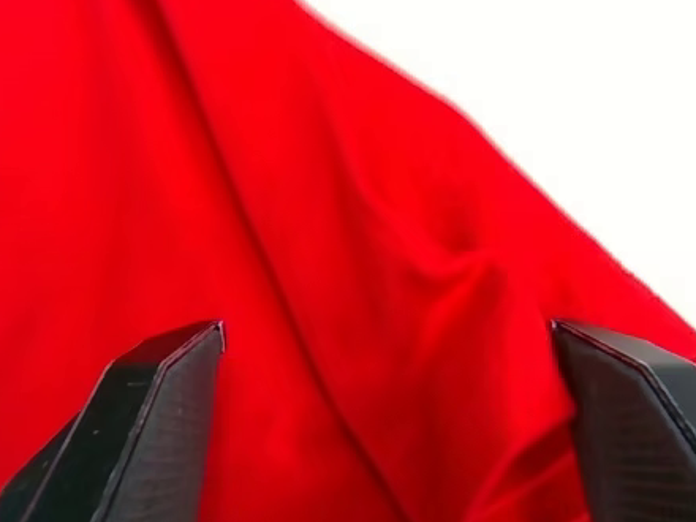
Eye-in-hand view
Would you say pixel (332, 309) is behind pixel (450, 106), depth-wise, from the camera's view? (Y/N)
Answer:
N
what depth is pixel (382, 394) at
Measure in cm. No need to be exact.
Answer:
around 10 cm
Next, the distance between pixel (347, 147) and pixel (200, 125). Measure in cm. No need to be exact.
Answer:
around 4 cm
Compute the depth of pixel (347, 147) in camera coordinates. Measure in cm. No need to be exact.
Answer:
around 12 cm
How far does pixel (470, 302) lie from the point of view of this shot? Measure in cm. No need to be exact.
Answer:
around 10 cm
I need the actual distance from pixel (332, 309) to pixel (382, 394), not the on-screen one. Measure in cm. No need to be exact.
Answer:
around 2 cm
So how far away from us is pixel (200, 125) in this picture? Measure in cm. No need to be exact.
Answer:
around 14 cm
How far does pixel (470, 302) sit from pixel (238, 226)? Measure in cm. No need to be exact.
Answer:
around 5 cm
